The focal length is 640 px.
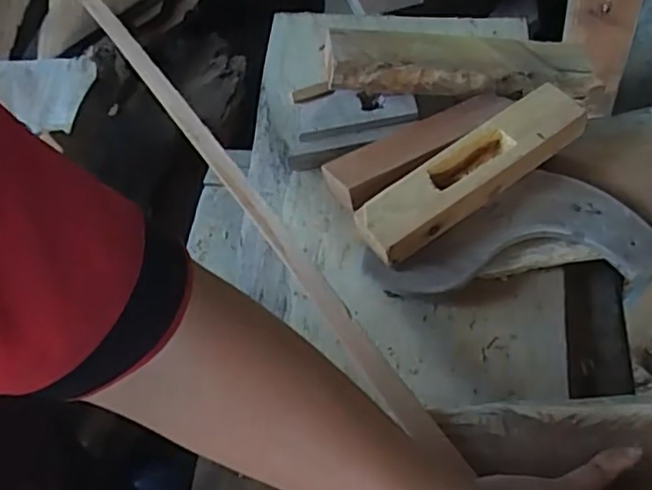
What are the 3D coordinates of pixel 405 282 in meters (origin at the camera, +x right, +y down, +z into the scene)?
(0.063, 0.027, 0.500)

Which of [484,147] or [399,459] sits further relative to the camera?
[484,147]

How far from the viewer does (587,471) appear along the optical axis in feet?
1.220

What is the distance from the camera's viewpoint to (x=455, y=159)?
0.515 meters

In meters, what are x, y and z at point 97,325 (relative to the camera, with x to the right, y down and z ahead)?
(-0.079, 0.027, 0.232)

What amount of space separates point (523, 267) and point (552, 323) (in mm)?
49

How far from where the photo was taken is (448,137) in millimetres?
534

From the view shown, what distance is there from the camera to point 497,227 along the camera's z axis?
1.660 ft

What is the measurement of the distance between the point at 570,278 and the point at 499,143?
0.409ft

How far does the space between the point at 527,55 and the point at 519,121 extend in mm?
109

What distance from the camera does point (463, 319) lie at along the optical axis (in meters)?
0.507

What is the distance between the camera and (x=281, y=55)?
0.670 m

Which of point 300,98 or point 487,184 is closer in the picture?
point 487,184

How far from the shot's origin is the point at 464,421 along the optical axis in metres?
0.412

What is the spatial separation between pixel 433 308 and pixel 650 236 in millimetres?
177

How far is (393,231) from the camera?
478mm

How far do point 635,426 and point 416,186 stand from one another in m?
0.222

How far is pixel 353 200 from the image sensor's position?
0.508 m

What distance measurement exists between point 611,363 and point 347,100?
317mm

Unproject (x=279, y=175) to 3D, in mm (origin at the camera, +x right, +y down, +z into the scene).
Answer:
(-41, -67, 595)

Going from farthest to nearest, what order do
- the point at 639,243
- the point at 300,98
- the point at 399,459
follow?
the point at 300,98, the point at 639,243, the point at 399,459

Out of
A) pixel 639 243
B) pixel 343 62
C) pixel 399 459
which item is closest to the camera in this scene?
pixel 399 459

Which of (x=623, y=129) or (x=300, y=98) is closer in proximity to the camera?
(x=623, y=129)
